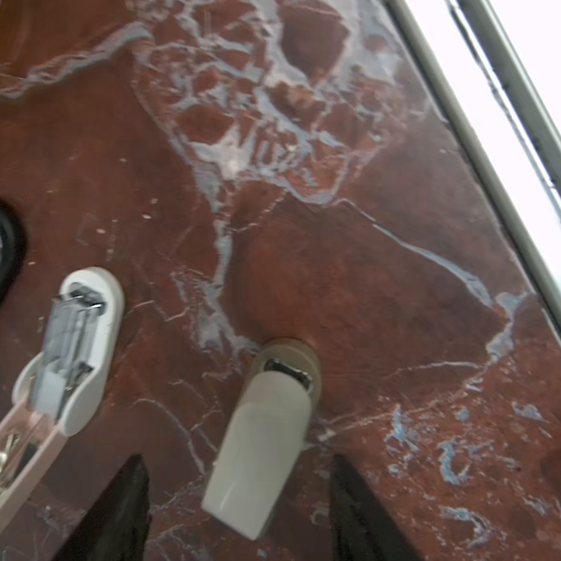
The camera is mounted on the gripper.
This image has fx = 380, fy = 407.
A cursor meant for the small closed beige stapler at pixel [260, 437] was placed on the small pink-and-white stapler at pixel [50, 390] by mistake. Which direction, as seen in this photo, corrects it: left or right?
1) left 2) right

2

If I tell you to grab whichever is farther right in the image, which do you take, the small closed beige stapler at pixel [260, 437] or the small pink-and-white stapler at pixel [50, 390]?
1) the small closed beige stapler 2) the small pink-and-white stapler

1

